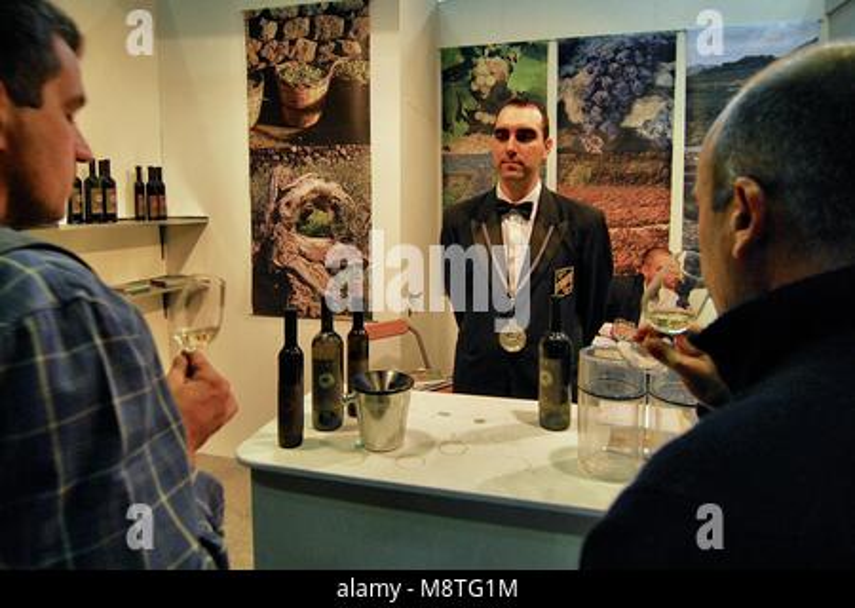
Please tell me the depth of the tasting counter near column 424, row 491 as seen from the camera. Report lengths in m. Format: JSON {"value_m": 1.928}
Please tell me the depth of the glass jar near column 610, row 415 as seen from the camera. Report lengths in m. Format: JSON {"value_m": 2.062}
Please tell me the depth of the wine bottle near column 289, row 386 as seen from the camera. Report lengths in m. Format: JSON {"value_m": 2.097}
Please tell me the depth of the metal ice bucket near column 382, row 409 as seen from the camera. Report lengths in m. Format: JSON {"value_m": 2.052}
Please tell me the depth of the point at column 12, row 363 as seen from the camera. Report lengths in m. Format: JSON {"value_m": 1.250}
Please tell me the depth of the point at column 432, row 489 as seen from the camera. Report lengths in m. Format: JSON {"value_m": 1.920}
